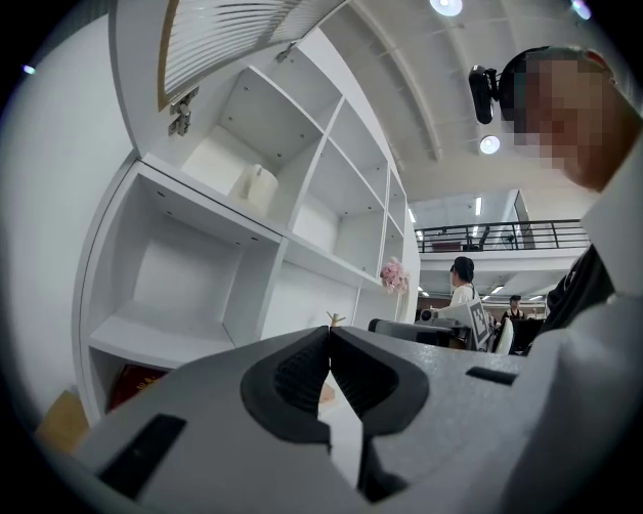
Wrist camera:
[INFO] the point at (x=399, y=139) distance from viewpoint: 344.7 centimeters
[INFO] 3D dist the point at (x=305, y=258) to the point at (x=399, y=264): 39.1 centimeters
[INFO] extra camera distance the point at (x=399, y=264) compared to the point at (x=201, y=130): 30.9 centimeters
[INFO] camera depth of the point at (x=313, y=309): 65.5 centimeters
